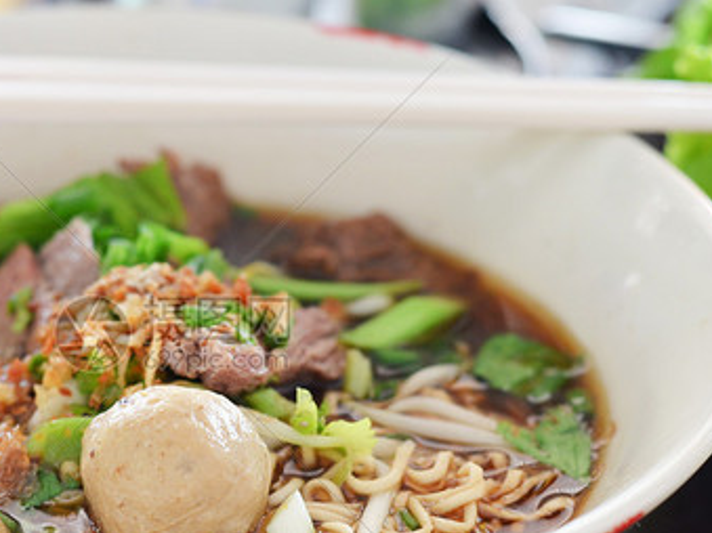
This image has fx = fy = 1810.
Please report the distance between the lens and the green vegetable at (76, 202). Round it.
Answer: ~0.33 m.
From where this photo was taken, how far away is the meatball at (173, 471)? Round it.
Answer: ~0.26 m.
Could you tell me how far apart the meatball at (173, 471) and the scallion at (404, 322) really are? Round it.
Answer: ~0.08 m.
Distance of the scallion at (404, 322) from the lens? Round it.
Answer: ~0.32 m.
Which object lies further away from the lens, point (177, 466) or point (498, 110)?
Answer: Point (498, 110).
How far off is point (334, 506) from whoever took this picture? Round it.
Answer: ~0.28 m.
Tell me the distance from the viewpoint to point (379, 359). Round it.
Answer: ~0.31 m.
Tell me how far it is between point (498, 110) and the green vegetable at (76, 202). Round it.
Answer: ~0.08 m.
